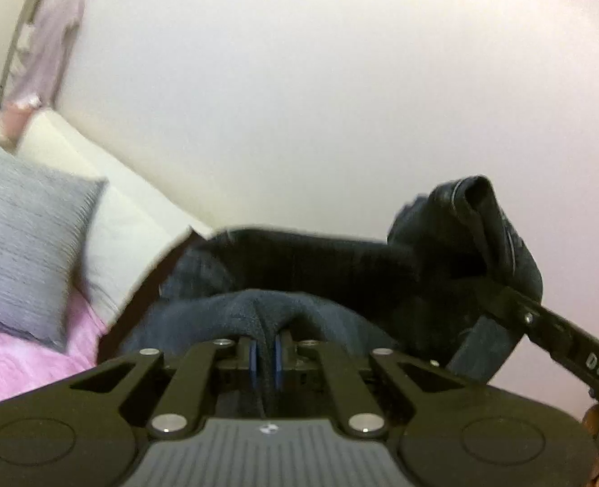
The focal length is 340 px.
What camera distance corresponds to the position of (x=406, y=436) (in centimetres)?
5.6

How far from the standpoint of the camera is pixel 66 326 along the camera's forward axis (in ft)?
1.890

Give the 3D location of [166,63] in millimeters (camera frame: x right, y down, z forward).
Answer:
(-349, -492, 770)

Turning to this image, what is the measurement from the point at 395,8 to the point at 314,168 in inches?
15.37

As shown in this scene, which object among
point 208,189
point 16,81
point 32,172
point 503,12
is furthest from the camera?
point 16,81

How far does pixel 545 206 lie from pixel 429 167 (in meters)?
0.244

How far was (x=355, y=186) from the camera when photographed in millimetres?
643

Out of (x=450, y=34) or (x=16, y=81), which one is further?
(x=16, y=81)

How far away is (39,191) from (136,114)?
39.4 centimetres

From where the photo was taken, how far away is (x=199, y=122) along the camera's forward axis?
2.472 ft

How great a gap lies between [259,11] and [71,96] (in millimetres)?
809

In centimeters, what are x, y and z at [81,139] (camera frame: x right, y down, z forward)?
(-64.1, -31.6, 81.6)

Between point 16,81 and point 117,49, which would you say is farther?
point 16,81

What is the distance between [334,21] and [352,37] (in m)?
0.056

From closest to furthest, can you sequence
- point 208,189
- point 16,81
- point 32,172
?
1. point 32,172
2. point 208,189
3. point 16,81

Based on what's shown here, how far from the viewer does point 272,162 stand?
699 mm

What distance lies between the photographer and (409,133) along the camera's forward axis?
0.586 meters

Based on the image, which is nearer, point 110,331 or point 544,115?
point 544,115

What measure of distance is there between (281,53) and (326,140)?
228mm

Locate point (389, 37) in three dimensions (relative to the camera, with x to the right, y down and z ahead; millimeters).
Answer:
(187, -409, 564)

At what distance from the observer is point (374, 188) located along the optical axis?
629mm

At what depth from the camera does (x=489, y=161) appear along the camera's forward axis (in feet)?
1.762

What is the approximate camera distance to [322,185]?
0.667 metres
